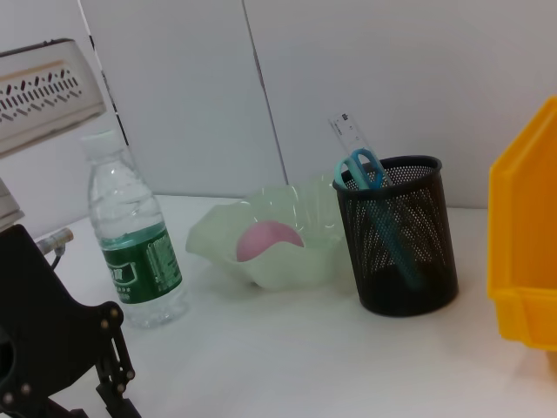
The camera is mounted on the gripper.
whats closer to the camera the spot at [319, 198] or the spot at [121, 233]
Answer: spot at [121, 233]
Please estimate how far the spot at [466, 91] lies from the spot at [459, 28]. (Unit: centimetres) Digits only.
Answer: 6.1
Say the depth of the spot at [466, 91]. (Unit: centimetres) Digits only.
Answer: 53.8
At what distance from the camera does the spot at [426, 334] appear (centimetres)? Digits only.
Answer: 38.0
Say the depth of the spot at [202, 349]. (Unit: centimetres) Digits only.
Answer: 43.2
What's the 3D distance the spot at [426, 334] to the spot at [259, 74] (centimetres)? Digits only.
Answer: 45.3
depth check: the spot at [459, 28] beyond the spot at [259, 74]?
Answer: Nope.
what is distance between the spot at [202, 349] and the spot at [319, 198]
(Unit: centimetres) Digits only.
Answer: 25.7
